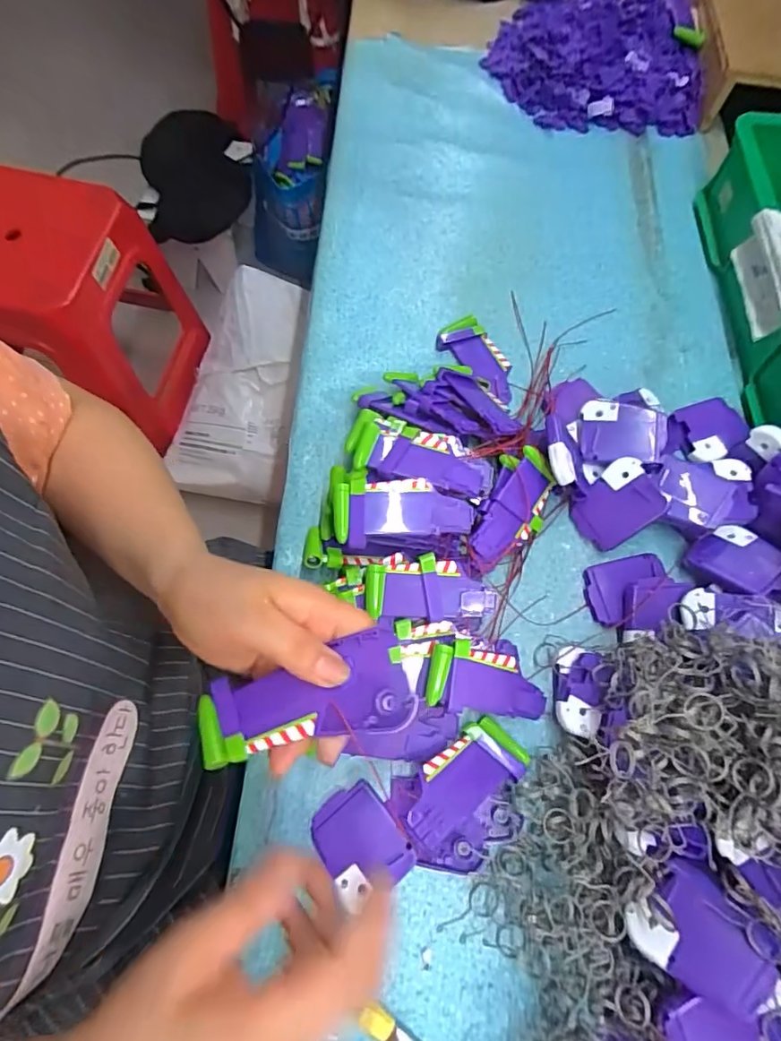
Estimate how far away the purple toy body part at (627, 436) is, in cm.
41.2
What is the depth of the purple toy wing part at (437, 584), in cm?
35.8
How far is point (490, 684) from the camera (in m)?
0.345
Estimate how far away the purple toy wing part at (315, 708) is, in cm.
28.3
